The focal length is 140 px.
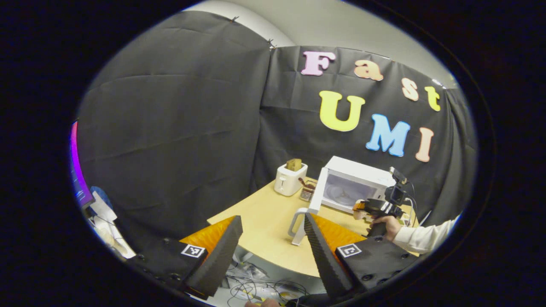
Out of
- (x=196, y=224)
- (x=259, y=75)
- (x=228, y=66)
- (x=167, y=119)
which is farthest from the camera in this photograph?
(x=259, y=75)

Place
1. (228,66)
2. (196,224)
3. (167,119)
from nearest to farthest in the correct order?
(167,119) < (228,66) < (196,224)

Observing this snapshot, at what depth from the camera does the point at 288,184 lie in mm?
763

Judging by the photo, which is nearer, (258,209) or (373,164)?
(258,209)

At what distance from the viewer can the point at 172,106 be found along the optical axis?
1.702ft

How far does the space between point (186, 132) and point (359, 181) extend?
3.129ft

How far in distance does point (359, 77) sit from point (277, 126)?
0.89 metres

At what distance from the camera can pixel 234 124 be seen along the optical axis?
0.92 metres

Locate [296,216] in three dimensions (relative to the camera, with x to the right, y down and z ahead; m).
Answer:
(0.072, 0.220, 0.394)

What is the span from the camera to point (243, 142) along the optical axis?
1.04 meters

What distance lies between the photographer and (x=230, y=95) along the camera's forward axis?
805 mm

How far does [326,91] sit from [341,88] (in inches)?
4.85

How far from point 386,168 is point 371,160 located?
0.538 feet

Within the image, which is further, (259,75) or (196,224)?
(259,75)

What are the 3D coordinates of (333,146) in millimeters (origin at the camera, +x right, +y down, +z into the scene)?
(467, -94, 993)

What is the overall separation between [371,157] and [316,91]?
0.75 m

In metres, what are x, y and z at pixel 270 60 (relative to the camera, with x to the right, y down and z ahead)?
(-0.030, -1.032, 0.977)

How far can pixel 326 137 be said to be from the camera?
3.288ft

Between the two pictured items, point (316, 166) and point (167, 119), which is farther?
point (316, 166)

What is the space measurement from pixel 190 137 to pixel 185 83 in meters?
0.36

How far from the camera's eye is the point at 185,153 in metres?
0.67

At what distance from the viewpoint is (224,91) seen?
75.6 centimetres

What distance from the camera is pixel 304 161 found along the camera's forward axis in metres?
1.11
